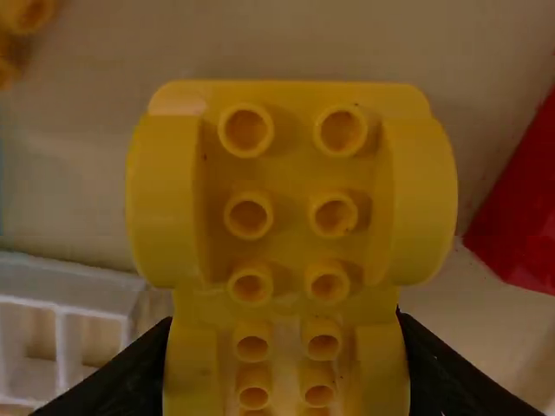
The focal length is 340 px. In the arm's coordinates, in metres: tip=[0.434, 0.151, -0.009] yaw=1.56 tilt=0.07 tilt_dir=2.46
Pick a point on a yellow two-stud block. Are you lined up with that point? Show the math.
Yellow two-stud block: at (288, 201)
Where the gripper would land: (286, 334)
Error right in the picture ≈ 0.000 m
Error up in the picture ≈ 0.045 m
Picture right, in the arm's axes = (cos(yaw), sin(yaw)) = (cos(1.56), sin(1.56)) = (0.011, 1.000)
Picture up, in the arm's axes = (-sin(yaw), cos(yaw)) = (-1.000, 0.011)
Move = error right · picture right + error up · picture up = 0.000 · (0.011, 1.000) + 0.045 · (-1.000, 0.011) = (-0.045, 0.000) m
New position = tip + move = (0.434, 0.151) + (-0.045, 0.000) = (0.389, 0.151) m
Distance to move = √((-0.045)² + 0.000²) = 0.045 m
Lined up (within 0.02 m)? 0.045 ≥ 0.02, so no
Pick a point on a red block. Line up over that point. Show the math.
Red block: at (512, 231)
Where the gripper would land: (286, 334)
Error right in the picture ≈ 0.054 m
Error up in the picture ≈ 0.032 m
Picture right, in the arm's axes = (cos(yaw), sin(yaw)) = (cos(1.56), sin(1.56)) = (0.011, 1.000)
Picture up, in the arm's axes = (-sin(yaw), cos(yaw)) = (-1.000, 0.011)
Move = error right · picture right + error up · picture up = 0.054 · (0.011, 1.000) + 0.032 · (-1.000, 0.011) = (-0.031, 0.054) m
New position = tip + move = (0.434, 0.151) + (-0.031, 0.054) = (0.403, 0.205) m
Distance to move = √((-0.031)² + 0.054²) = 0.062 m
Lined up to begin with (within 0.02 m)? 0.062 ≥ 0.02, so no
